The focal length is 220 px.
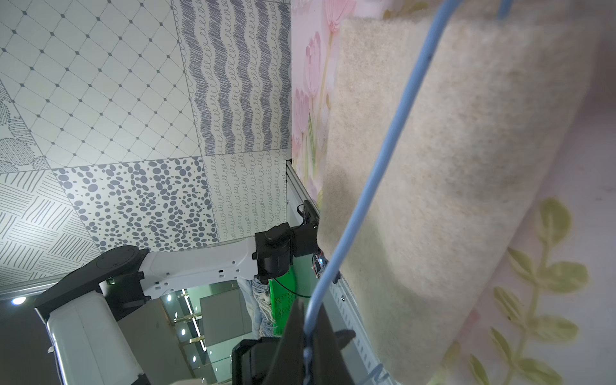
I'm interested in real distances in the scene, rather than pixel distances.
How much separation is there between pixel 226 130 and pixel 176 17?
25.2 cm

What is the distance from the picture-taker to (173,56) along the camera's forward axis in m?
0.51

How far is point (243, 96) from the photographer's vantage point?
597mm

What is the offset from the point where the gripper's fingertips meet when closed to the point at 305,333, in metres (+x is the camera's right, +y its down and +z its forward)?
(0.000, -0.005, -0.022)

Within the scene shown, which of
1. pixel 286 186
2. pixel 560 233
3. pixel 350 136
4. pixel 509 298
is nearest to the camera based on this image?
pixel 560 233

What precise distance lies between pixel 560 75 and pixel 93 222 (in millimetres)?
897

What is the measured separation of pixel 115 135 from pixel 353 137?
2.047 ft

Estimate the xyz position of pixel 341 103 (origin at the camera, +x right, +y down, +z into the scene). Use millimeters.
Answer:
(37, -81, 221)

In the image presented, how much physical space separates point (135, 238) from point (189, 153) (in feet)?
1.06

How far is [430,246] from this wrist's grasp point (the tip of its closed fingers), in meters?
0.10

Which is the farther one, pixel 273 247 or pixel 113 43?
pixel 113 43

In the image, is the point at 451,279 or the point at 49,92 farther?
the point at 49,92

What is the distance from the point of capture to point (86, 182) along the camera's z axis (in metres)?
0.57

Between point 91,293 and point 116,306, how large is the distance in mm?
53

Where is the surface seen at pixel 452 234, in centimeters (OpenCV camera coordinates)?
(8.9, 2.6, 13.0)

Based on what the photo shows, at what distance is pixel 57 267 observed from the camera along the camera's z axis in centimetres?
64.7

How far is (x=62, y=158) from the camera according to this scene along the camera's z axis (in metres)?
0.53

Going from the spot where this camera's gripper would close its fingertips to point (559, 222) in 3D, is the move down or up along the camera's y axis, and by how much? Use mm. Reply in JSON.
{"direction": "up", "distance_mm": 32}

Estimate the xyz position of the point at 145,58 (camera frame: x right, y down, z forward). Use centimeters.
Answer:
(-36.6, -27.6, 49.3)

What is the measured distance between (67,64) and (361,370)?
2.673 ft

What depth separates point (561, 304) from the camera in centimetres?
12.7

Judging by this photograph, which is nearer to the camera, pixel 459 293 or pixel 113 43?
pixel 459 293

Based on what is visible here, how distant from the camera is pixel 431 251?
0.474 ft

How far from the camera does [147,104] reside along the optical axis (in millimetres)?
532

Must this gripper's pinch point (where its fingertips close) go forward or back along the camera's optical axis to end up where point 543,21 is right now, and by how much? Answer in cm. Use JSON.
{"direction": "back", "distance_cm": 2.0}

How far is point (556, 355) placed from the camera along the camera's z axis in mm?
132

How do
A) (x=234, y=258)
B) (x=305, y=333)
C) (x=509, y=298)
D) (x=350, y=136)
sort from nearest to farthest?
1. (x=305, y=333)
2. (x=509, y=298)
3. (x=350, y=136)
4. (x=234, y=258)
